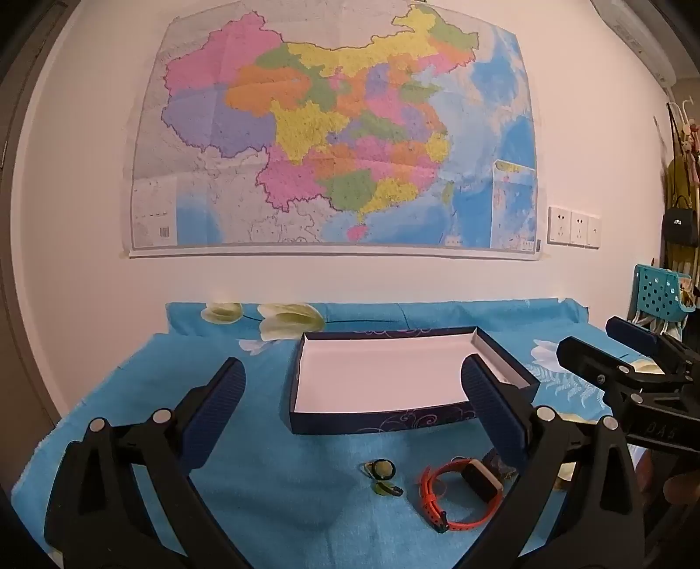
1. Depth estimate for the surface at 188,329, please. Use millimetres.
Roughly 459 millimetres.
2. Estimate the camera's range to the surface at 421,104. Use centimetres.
Its depth is about 42.1 centimetres.
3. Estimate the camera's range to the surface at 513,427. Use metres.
Estimated at 0.060 metres.
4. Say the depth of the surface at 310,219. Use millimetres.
464 millimetres.
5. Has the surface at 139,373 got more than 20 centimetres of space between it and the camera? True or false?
True.
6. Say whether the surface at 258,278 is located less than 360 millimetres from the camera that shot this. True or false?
False.
